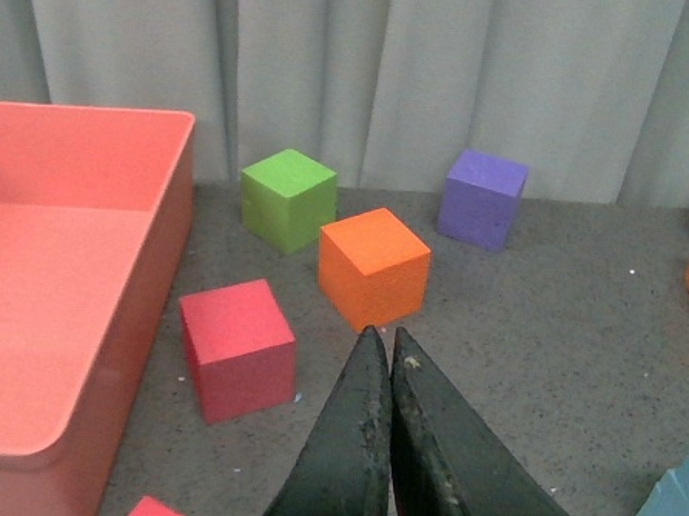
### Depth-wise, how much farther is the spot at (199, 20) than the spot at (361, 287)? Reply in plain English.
Relative to the camera, the spot at (199, 20) is deeper than the spot at (361, 287) by 3.8 inches.

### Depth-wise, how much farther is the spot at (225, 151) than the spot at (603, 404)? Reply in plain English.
Relative to the camera, the spot at (225, 151) is deeper than the spot at (603, 404) by 7.3 inches.

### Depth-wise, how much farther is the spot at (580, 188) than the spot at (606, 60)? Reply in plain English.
Relative to the camera, the spot at (580, 188) is deeper than the spot at (606, 60) by 3.4 inches.

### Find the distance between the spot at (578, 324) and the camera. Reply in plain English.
The spot at (578, 324) lies at roughly 19.6 inches from the camera.

